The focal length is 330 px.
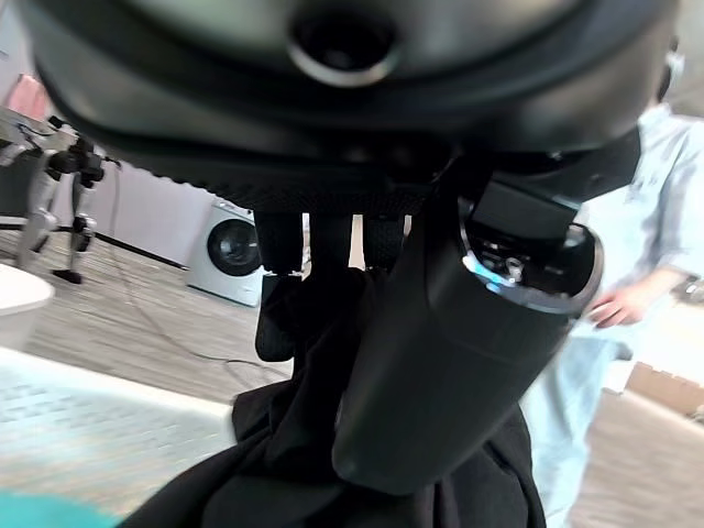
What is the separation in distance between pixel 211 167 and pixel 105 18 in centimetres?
2.4

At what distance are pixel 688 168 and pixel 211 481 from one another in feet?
3.955

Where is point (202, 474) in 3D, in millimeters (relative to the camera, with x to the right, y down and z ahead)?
(-47, 57, 96)

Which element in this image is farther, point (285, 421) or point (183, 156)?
point (285, 421)

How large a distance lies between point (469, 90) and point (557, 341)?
46 millimetres

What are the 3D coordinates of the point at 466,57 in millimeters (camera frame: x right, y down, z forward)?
(14, -30, 46)

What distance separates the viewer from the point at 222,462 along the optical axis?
0.319 ft

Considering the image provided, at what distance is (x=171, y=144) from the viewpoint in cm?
5.8

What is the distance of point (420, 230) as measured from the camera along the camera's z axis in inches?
2.72

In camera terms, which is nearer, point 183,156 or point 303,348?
point 183,156

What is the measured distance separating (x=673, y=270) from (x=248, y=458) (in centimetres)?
111.4

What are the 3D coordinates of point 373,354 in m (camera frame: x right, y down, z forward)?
(0.001, 0.017, 0.075)

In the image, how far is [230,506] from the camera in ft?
0.288

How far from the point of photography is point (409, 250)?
0.072 metres

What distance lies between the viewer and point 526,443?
13.2cm

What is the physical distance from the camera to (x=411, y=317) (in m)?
0.065

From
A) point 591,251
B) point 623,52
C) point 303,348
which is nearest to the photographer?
point 623,52

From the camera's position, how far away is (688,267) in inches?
33.25

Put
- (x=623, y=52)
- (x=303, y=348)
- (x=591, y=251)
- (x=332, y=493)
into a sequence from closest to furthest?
(x=623, y=52) → (x=591, y=251) → (x=332, y=493) → (x=303, y=348)

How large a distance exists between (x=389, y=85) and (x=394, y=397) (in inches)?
2.26

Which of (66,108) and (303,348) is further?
(303,348)

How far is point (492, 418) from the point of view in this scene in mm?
70

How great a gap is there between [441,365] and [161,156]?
64mm
